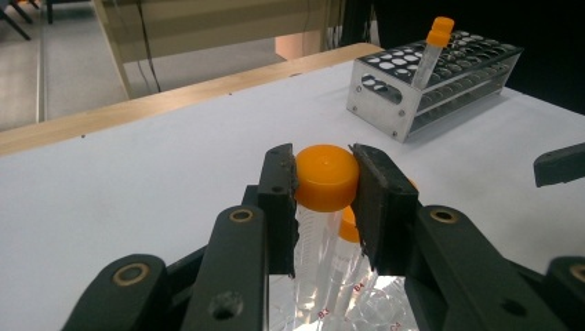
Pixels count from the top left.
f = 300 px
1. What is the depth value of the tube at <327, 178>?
0.099 metres
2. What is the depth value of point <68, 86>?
1.929 metres
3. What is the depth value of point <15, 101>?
1.750 metres
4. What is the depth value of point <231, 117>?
0.404 metres
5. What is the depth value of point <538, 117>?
0.421 metres
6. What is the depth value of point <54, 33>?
2.702 metres
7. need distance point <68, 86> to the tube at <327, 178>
2.402 metres
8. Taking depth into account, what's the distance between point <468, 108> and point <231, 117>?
0.344 metres
